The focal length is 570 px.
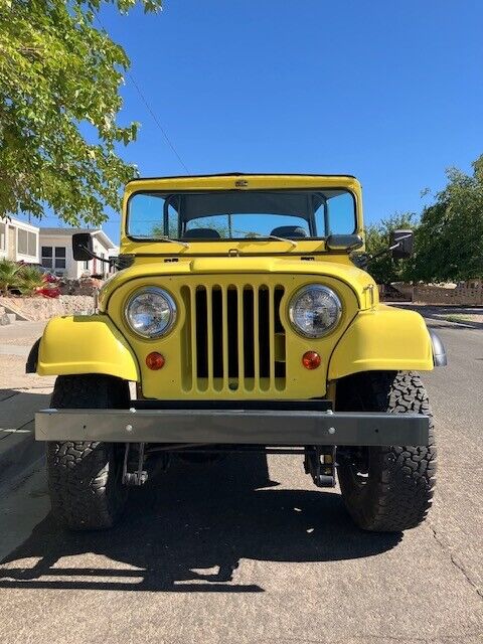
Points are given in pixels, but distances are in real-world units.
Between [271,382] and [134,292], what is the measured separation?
0.82m

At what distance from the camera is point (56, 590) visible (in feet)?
8.77

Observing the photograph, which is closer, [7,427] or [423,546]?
[423,546]

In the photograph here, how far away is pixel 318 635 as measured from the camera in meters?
2.34

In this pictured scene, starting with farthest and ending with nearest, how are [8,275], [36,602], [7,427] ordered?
[8,275] → [7,427] → [36,602]

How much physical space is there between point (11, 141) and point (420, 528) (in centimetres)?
436

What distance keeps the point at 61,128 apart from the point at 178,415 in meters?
3.54

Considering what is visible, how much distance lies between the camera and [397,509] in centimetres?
297

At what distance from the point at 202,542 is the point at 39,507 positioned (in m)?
1.21

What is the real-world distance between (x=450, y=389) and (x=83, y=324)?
6.54 m

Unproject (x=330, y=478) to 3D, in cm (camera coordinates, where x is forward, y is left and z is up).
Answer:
(286, -44, -78)

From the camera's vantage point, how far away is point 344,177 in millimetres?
4223

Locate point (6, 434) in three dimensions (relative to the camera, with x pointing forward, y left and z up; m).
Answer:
(4.79, 1.96, -0.94)

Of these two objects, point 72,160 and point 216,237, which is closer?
point 216,237

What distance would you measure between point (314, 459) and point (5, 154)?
373 cm

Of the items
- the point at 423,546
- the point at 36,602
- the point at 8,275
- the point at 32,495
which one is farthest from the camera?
the point at 8,275

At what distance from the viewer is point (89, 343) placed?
2773 millimetres

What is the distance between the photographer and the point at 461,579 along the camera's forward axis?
279cm

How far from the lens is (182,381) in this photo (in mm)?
2914

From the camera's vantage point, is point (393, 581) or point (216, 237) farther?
point (216, 237)

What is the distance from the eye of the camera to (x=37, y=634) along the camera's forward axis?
7.63 feet

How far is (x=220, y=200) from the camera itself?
4238mm

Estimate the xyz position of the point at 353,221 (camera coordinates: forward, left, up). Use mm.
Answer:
(4242, -831, 741)
